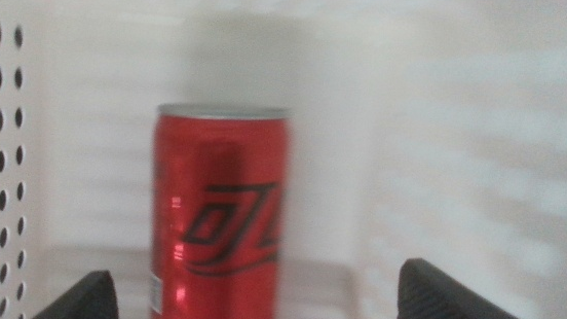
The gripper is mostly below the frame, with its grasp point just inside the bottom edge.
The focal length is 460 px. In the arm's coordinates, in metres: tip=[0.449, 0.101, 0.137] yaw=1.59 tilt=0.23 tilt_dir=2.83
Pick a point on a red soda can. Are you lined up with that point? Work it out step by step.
Red soda can: at (218, 244)
Going straight down, the gripper lands at: (246, 238)
Gap right in the picture ≈ -0.011 m
Gap up in the picture ≈ -0.001 m
Picture right, in the arm's axes = (cos(yaw), sin(yaw)) = (cos(1.59), sin(1.59)) = (-0.019, 1.000)
Picture up, in the arm's axes = (-sin(yaw), cos(yaw)) = (-1.000, -0.019)
Move = gap right * picture right + gap up * picture up = -0.011 * (-0.019, 1.000) + (-0.001) * (-1.000, -0.019) = (0.001, -0.011) m
Target = tip + move = (0.449, 0.101) + (0.001, -0.011) = (0.450, 0.090) m
Length of the move = sqrt(0.001^2 + (-0.011)^2) = 0.011 m
Lined up (within 0.02 m)? 0.011 < 0.02, so yes
